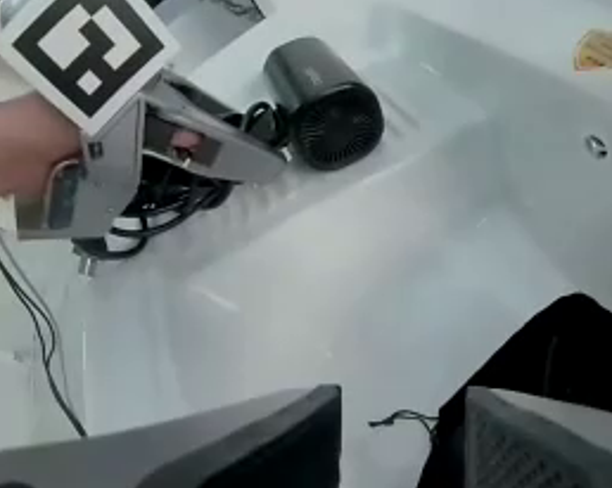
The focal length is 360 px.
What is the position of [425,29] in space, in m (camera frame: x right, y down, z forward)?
(0.096, -0.186, 0.264)

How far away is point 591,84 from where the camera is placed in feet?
0.486

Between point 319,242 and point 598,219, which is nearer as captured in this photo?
point 598,219

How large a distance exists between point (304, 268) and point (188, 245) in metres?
0.094

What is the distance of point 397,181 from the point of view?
264 mm

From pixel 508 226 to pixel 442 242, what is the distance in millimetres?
61

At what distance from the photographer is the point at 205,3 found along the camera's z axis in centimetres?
59.6

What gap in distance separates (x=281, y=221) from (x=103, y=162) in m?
0.128

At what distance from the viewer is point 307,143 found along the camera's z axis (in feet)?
0.808

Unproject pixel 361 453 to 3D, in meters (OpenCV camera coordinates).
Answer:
(0.037, 0.164, 0.259)

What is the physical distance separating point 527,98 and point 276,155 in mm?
180

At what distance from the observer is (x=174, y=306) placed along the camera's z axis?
27.8 cm

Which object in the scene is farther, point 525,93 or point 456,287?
point 456,287

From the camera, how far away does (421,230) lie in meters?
0.288

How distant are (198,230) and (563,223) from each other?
28.8 cm

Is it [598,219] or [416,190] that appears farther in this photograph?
[416,190]

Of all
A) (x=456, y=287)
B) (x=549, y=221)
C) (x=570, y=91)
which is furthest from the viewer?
(x=456, y=287)

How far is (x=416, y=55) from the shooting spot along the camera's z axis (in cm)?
29.8

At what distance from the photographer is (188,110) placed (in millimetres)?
198

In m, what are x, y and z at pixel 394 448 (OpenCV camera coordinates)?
(0.060, 0.156, 0.248)

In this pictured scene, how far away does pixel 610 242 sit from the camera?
0.186 meters

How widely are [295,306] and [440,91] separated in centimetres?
22.4

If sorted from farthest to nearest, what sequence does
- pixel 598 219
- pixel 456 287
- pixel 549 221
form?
pixel 456 287 > pixel 549 221 > pixel 598 219
